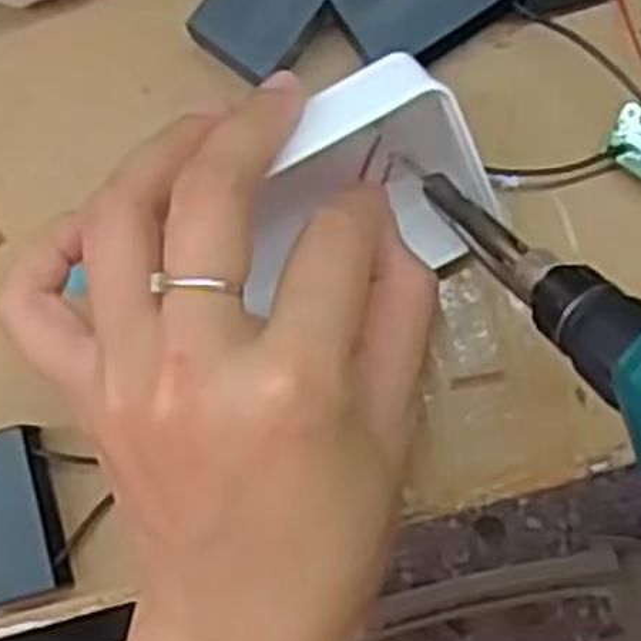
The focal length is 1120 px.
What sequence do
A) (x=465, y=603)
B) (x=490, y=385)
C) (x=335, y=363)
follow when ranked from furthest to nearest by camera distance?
(x=465, y=603) > (x=490, y=385) > (x=335, y=363)

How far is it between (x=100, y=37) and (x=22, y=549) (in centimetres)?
15.4

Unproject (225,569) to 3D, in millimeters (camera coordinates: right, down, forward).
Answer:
(-22, 58, 261)

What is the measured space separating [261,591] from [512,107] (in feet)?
0.53

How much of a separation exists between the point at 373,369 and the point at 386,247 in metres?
0.03

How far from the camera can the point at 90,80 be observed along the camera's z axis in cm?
34.5

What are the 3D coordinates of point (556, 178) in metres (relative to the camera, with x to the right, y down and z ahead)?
(0.068, -0.041, 0.324)

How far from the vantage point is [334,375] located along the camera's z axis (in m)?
0.24

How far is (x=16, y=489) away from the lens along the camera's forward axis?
316 mm

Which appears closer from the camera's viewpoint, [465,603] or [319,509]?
[319,509]

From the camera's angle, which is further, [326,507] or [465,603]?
[465,603]

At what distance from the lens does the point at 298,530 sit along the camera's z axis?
25.2cm

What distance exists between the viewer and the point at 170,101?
34.1 centimetres

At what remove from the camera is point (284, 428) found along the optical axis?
24.1 cm

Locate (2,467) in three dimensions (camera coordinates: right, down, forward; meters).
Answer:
(-0.089, 0.041, 0.317)

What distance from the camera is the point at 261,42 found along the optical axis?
0.32 m

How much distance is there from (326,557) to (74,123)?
0.534ft

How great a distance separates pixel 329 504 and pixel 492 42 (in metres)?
0.16

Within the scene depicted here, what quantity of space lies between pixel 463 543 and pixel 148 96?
2.581 feet

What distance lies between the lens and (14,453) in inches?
12.48

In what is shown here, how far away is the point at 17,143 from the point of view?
0.35 metres

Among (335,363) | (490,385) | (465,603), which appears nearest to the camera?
(335,363)

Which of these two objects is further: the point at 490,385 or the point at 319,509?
the point at 490,385
